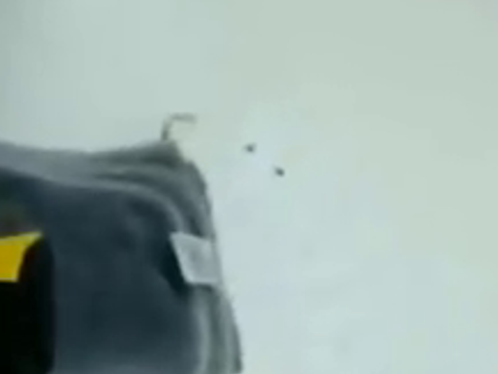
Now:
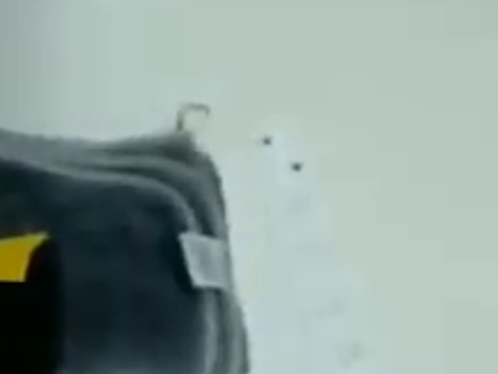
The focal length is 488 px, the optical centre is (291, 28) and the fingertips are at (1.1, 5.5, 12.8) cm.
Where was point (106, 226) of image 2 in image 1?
[98, 228]
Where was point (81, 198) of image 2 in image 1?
[73, 203]
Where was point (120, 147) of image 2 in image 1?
[110, 157]
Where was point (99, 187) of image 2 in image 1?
[91, 192]
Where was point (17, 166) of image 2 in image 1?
[12, 174]
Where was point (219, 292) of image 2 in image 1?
[209, 289]
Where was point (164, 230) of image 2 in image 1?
[154, 231]
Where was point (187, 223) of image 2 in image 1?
[177, 224]
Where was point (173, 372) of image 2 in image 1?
[167, 369]
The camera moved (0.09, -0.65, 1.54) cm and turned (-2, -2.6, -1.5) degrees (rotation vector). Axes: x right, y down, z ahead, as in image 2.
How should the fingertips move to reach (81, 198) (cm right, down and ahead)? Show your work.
Same point in image 1: (73, 203)
Lens distortion: large, but it has little effect on this depth
Without the rotation = (73, 203) rotated by (2, 2.6, 1.5) degrees = (97, 176)
Disparity in y = 176 - 198 = -22 px
Pixels from centre = 176 - 28 = 148 px
Depth = (focal length * move down - pixels from centre * move ahead) / disparity = (488 * (-0.65) - 148 * 1.54) / (-22) = (-317.2 - 227.92) / (-22) = -545.12 / (-22) = 24.8 cm
Right of the camera ~ -12.0 cm
Down from the camera ~ 9.7 cm
Offset = (right, down, depth) - fingertips = (-12.0, 9.7, 24.8) - (1.1, 5.5, 12.8) = (-13.1, 4.2, 12.0) cm
If I closed now, would that point be between the fingertips? no
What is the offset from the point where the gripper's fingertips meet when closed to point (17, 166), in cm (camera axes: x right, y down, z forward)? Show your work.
Same point in image 1: (12, 174)
Lens distortion: too large to triangulate
Depth by eye ~ 24.9 cm
Right of the camera ~ -16.4 cm
Down from the camera ~ 8.2 cm
Offset = (right, down, depth) - fingertips = (-16.4, 8.2, 24.9) - (1.1, 5.5, 12.8) = (-17.5, 2.7, 12.1) cm
If I closed now, would that point be between the fingertips? no
